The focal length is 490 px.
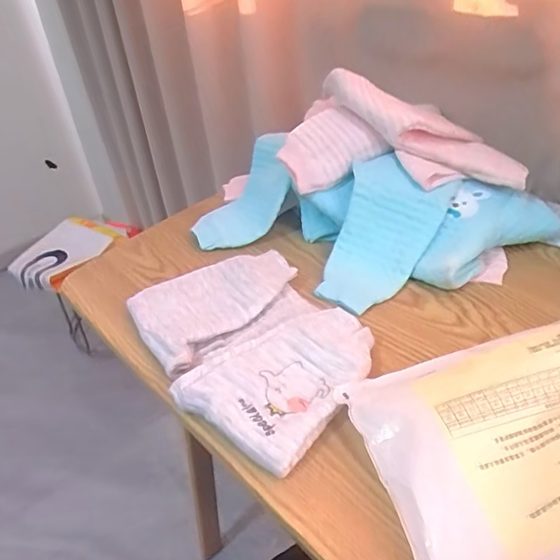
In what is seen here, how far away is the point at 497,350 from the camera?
0.42m

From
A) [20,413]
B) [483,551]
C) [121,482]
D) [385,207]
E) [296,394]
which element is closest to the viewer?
[483,551]

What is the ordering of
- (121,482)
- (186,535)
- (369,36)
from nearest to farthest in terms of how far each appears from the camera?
(369,36) < (186,535) < (121,482)

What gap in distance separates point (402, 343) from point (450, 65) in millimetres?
626

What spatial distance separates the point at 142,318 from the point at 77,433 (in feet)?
3.37

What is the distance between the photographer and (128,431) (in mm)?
1385

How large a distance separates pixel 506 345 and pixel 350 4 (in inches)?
23.80

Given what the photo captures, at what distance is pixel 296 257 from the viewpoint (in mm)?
648

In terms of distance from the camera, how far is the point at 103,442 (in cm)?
135.9

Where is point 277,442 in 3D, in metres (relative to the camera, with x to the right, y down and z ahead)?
(-0.002, 0.133, 0.399)

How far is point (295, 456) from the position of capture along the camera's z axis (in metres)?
0.40

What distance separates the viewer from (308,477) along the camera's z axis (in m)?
0.40

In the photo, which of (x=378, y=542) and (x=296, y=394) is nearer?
(x=378, y=542)

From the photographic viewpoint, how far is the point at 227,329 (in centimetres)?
52.2

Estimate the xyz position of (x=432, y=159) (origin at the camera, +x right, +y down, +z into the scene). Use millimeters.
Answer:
(192, -153, 615)

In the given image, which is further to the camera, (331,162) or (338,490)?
(331,162)

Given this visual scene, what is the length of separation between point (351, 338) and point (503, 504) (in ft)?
0.63

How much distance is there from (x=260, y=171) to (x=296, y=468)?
475 millimetres

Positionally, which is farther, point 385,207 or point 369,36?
point 369,36

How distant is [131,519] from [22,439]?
1.401 feet

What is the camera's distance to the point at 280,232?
2.288 ft

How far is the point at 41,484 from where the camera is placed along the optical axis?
1267 millimetres

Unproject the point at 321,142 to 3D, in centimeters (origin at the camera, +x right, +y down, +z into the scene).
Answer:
(5.1, -17.1, 60.7)
